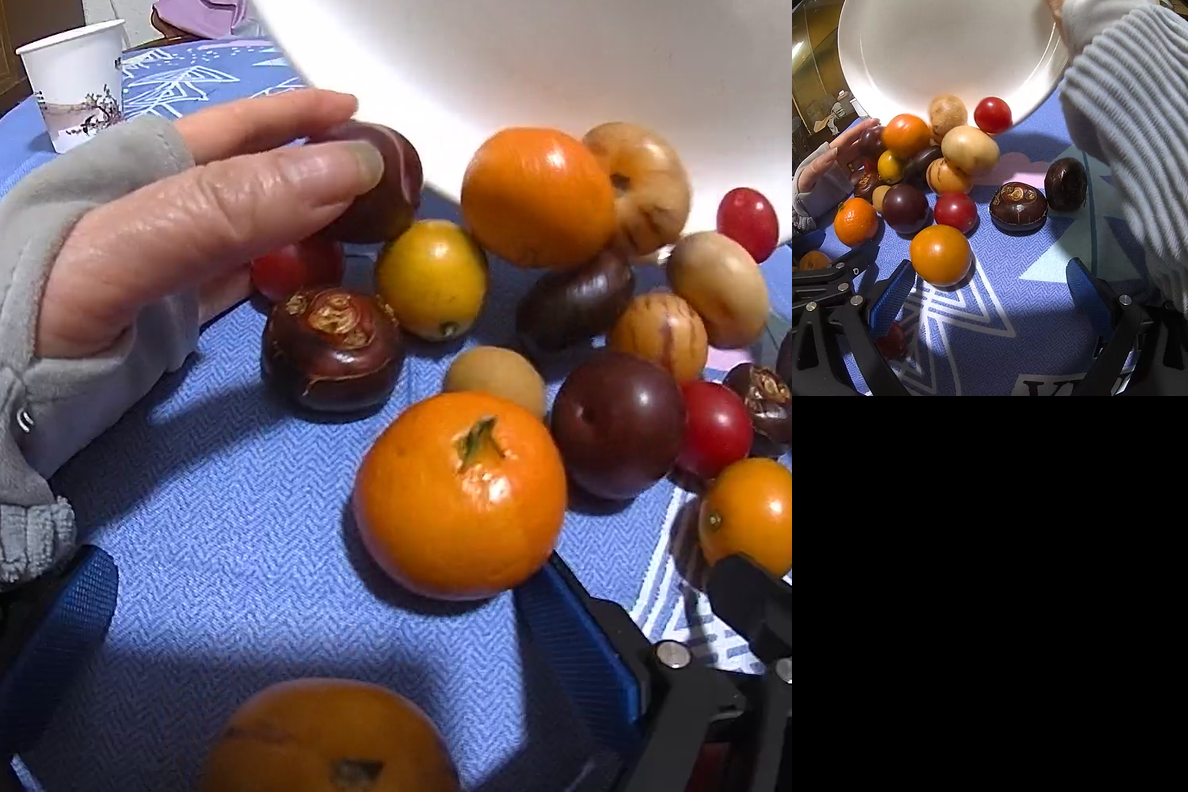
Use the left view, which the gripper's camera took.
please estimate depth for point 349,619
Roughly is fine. I'd estimate 0.10m.
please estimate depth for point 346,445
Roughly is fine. I'd estimate 0.13m.
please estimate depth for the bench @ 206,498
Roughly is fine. I'd estimate 0.11m.
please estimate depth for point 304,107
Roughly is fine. I'd estimate 0.12m.
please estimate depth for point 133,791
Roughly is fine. I'd estimate 0.07m.
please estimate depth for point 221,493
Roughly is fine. I'd estimate 0.12m.
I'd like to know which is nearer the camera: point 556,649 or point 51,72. It's point 556,649.
